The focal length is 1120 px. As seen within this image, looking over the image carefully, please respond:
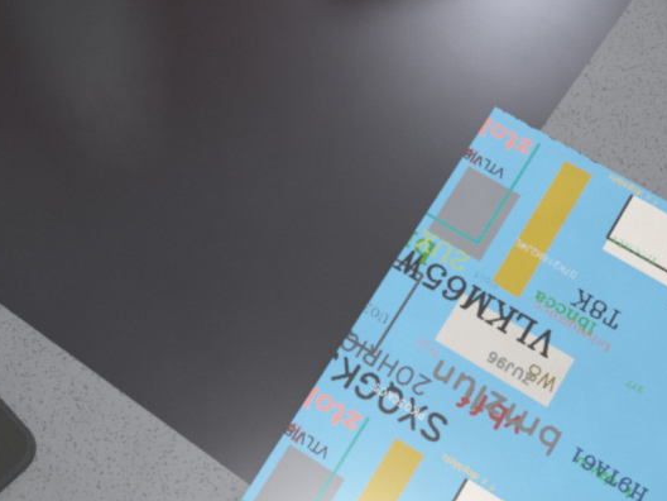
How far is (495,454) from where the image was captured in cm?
42.2

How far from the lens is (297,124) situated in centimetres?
48.9

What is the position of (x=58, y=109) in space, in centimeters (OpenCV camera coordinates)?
(-12.1, -6.2, 48.8)

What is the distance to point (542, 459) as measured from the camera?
1.386 ft

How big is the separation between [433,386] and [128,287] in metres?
0.132

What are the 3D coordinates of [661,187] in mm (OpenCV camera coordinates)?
(140, -27, 484)

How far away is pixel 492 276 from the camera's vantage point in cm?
44.7

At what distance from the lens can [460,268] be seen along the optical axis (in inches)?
17.63

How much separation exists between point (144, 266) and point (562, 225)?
173 millimetres

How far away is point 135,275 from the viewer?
46.3cm

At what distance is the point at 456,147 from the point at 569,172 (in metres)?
0.051

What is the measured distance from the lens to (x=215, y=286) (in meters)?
0.462

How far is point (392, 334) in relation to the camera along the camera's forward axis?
0.438m

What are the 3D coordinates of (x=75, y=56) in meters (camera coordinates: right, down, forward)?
(-0.116, -0.087, 0.498)

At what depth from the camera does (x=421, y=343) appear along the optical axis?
1.433 ft
